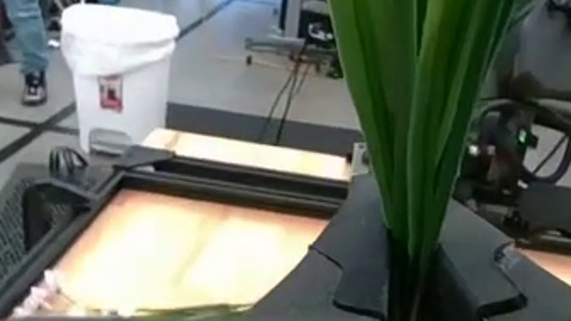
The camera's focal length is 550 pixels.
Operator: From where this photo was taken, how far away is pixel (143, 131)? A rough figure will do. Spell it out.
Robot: Two hundred fifty-seven centimetres
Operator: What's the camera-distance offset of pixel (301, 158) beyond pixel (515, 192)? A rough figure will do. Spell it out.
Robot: Forty-four centimetres
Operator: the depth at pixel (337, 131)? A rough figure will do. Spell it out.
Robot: Three hundred eight centimetres
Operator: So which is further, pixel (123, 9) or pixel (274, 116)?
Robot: Pixel (274, 116)
